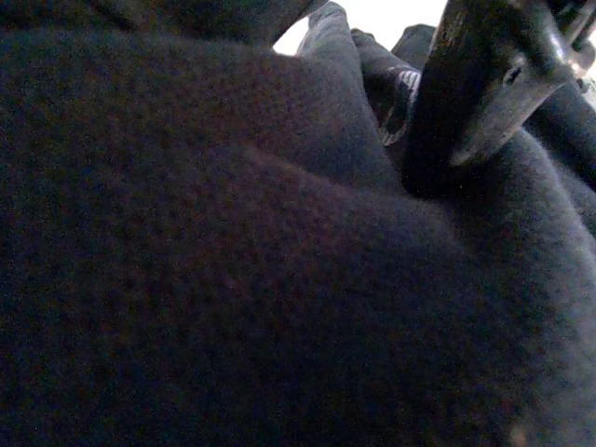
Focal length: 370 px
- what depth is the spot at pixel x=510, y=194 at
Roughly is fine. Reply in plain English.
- The depth is 6 centimeters.
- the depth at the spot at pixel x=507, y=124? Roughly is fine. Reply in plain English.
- About 6 centimeters.
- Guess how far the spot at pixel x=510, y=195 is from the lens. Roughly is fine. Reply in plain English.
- Somewhere near 6 centimeters.
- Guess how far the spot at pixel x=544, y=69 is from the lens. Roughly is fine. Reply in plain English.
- I'd estimate 6 centimeters.
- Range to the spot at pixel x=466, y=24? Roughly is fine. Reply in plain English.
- It's roughly 6 centimeters from the lens.
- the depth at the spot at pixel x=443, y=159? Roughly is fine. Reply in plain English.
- Around 7 centimeters.
